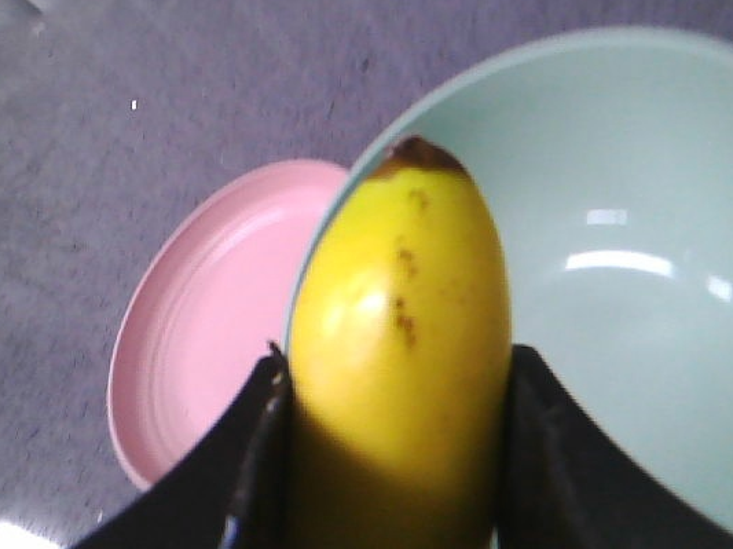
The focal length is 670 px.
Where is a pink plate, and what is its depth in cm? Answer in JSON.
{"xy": [209, 302], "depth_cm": 44.4}
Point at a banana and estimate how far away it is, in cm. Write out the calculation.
Position in the image: (402, 318)
Endpoints: (291, 347), (511, 351)
Size in the image = √((511 − 291)² + (351 − 347)²) = 220 px
Actual size ≈ 3.5 cm
Distance from the camera = focal length × actual size / size in the image = 670 × 3.5 / 220 = 10.7 cm
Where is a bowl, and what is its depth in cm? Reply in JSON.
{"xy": [634, 157], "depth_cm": 27.7}
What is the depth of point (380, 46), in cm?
50.9
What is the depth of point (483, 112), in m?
0.287
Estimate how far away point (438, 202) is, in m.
0.106
